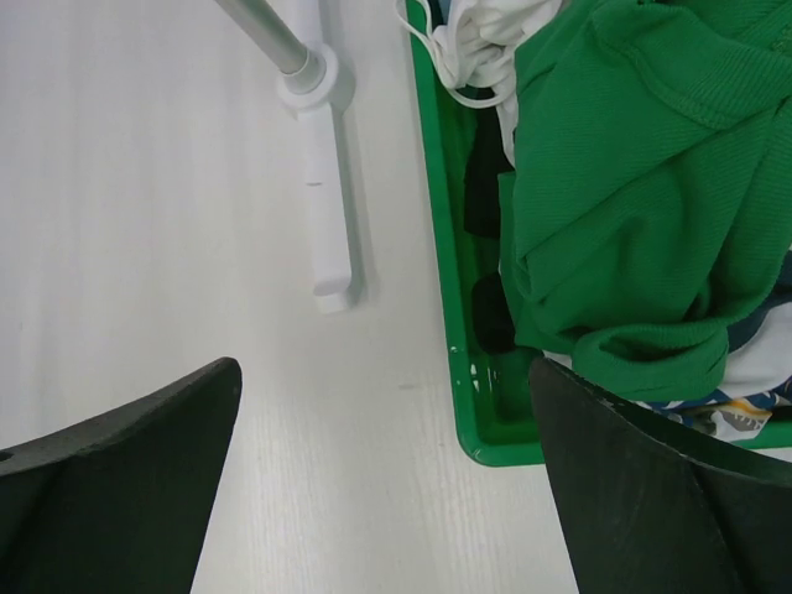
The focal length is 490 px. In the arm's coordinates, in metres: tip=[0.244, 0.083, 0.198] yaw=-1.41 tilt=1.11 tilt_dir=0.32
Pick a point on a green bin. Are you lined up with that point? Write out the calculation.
Green bin: pixel (503, 453)
Going straight down, the gripper lands at: (453, 384)
Gap right in the picture ≈ 0.024 m
Gap up in the picture ≈ -0.036 m
Picture right, in the arm's axes = (cos(yaw), sin(yaw)) = (cos(-1.41), sin(-1.41)) = (0.160, -0.987)
Picture up, in the arm's axes = (-sin(yaw), cos(yaw)) = (0.987, 0.160)
Move = gap right × picture right + gap up × picture up = 0.024 × (0.160, -0.987) + (-0.036) × (0.987, 0.160) = (-0.032, -0.029) m
Target = tip + move = (0.244, 0.083) + (-0.032, -0.029) = (0.212, 0.054) m
Distance to move = √((-0.032)² + (-0.029)²) = 0.043 m
Lined up (within 0.02 m)? 0.043 ≥ 0.02, so no
